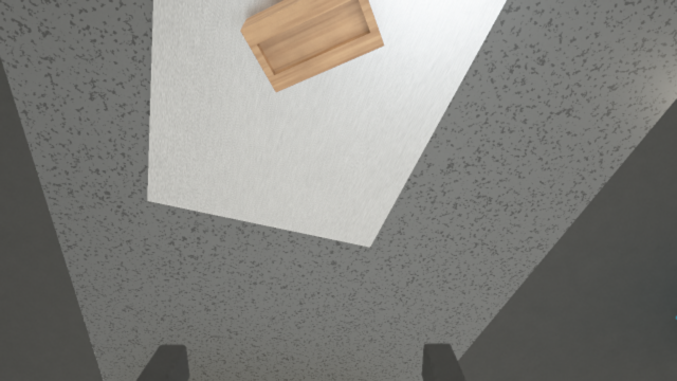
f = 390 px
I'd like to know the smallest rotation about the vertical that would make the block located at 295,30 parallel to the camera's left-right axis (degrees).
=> 23
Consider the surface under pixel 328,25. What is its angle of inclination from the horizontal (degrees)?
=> 0
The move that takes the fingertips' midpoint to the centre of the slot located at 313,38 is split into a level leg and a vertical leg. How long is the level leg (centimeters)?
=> 0.6
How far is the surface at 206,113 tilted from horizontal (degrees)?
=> 0
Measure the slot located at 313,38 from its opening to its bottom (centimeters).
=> 0.8
